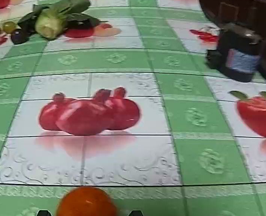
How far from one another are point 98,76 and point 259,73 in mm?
222

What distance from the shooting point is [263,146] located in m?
0.186

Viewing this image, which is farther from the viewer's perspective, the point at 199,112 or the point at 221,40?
the point at 221,40

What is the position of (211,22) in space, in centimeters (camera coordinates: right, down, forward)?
(16.4, -18.0, 43.5)

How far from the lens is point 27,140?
0.565ft

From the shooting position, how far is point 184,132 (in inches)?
7.44

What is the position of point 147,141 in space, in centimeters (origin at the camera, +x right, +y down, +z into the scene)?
(1.2, 2.6, 17.8)

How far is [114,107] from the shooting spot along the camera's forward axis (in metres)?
0.208

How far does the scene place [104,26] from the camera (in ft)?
1.222

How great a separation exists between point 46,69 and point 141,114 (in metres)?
0.131

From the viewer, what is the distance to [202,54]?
312mm

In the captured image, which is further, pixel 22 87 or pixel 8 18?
pixel 8 18

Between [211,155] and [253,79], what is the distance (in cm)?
16.2

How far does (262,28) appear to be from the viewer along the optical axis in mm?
244

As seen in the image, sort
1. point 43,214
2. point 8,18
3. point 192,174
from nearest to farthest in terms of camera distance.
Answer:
point 43,214 < point 192,174 < point 8,18

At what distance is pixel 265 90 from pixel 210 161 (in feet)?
0.514

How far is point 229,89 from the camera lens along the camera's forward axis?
24.9cm

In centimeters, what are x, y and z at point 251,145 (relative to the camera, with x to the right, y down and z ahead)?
(10.6, 2.7, 18.5)

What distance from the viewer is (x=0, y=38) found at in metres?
0.358

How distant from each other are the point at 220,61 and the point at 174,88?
0.082 meters

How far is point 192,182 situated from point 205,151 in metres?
0.033

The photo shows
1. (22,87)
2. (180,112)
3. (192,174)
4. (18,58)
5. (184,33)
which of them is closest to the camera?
(192,174)
